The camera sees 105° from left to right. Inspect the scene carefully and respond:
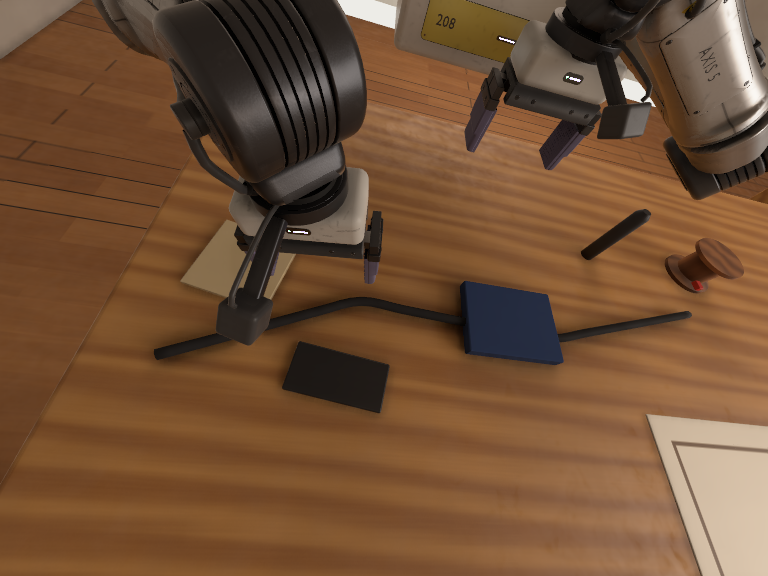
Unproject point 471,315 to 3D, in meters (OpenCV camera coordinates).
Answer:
(0.147, 0.046, 0.498)

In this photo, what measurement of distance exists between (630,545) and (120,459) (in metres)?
0.66

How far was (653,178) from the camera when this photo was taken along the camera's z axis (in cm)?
89.0

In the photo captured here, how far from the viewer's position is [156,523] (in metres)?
0.32

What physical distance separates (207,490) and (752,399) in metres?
0.94

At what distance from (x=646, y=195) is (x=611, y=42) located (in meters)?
0.82

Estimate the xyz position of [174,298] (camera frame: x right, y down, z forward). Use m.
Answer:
(-0.304, 0.015, 0.429)

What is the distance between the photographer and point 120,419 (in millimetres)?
351

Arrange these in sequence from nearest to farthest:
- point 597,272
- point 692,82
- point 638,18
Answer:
point 638,18, point 692,82, point 597,272

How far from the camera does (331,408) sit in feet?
1.33

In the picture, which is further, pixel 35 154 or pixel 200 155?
pixel 35 154

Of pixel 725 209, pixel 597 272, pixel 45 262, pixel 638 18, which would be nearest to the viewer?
pixel 638 18

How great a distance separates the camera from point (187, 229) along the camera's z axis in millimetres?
485

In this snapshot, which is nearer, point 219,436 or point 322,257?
point 219,436

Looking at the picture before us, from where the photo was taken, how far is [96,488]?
1.046 ft

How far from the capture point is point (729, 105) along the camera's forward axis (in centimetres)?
29.1

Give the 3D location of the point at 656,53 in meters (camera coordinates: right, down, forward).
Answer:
(0.242, -0.208, 0.262)

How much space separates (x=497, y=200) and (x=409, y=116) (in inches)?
12.76

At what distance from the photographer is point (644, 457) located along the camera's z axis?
0.47m

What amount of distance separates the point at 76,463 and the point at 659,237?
1.17 metres

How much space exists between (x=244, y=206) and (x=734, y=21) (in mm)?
411

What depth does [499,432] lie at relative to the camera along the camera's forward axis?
438mm

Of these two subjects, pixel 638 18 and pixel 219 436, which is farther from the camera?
pixel 219 436
